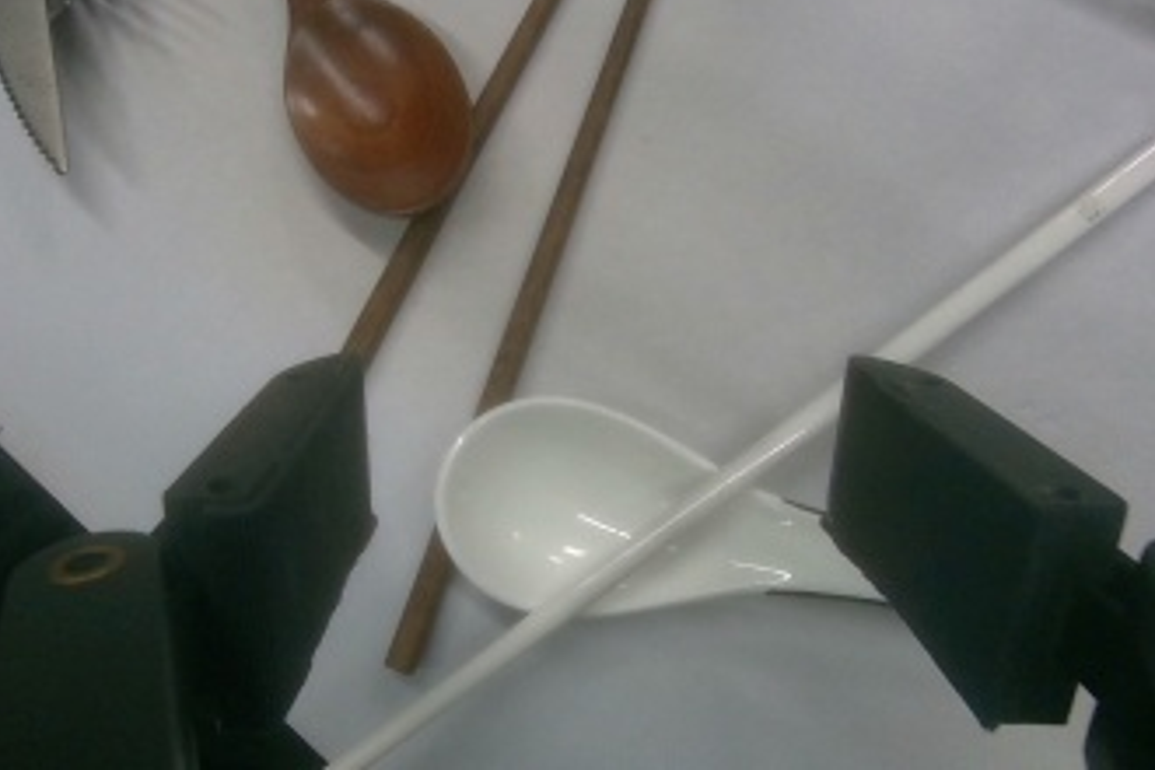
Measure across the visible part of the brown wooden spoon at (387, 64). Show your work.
Physical span ≈ 3.9 cm
Endpoints: (286, 78), (449, 57)
Apparent span = √((449 - 286)² + (78 - 57)²) = 164 px
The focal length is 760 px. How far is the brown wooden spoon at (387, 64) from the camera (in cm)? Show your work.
Distance from the camera = focal length × physical span / apparent span = 760 × 3.9 / 164 = 18.1 cm
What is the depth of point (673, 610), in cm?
15.9
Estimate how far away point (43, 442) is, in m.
0.180
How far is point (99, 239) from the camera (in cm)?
19.1
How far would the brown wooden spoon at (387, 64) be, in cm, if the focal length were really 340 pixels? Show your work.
Distance from the camera = focal length × physical span / apparent span = 340 × 3.9 / 164 = 8.1 cm
